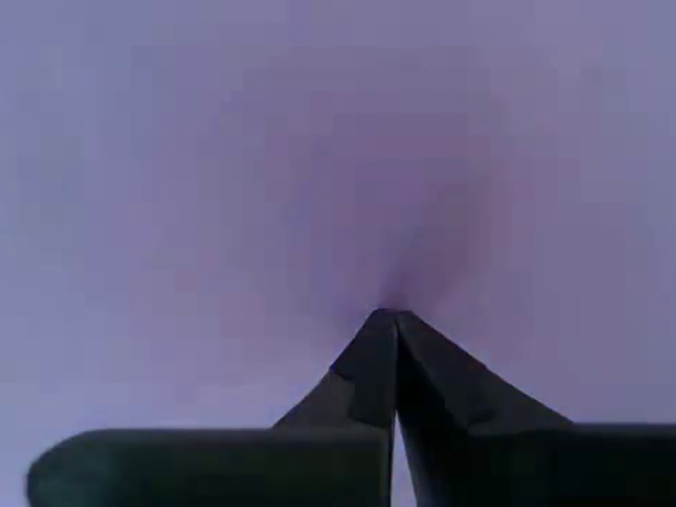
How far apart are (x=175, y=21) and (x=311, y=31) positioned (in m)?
0.026

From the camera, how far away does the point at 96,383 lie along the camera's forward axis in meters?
0.115

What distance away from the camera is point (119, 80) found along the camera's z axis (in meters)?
0.091

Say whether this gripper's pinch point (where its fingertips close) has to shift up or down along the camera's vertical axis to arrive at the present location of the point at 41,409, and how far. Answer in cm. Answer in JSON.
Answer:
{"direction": "down", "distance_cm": 2.1}

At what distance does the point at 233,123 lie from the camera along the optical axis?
9.4 cm

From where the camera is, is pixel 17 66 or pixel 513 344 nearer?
pixel 17 66

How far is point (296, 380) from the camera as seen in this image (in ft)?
0.377

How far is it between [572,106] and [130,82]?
0.089 meters

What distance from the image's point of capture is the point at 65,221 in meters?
0.101

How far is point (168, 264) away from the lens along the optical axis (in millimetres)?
104

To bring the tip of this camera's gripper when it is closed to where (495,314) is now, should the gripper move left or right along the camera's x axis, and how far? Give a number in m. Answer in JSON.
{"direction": "right", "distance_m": 0.024}

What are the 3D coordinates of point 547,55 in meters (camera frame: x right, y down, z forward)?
(0.041, -0.039, 0.089)

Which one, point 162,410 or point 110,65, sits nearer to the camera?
point 110,65

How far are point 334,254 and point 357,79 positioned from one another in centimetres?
3.8

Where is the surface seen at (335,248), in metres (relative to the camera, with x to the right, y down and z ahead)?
(0.000, -0.001, 0.104)

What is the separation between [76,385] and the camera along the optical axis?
115mm

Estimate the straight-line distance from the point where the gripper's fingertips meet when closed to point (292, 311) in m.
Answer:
0.026

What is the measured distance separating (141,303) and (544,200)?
0.094 meters

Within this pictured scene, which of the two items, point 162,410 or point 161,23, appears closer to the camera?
point 161,23

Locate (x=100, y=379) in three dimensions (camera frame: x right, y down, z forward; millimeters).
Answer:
(-59, 31, 115)

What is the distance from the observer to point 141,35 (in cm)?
8.9

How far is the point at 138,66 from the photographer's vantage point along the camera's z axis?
91 millimetres

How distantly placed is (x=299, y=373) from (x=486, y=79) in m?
0.079

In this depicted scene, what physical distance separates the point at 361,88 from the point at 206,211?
0.042 m

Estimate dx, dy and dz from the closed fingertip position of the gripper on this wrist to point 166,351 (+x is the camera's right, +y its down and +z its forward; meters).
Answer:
(-0.056, 0.005, 0.003)
